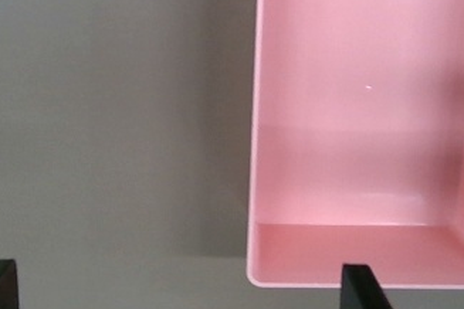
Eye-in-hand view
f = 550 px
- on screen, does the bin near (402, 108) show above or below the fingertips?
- In the image, the bin near (402, 108) is above the fingertips.
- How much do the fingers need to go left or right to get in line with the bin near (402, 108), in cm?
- 20.0 cm right, roughly.
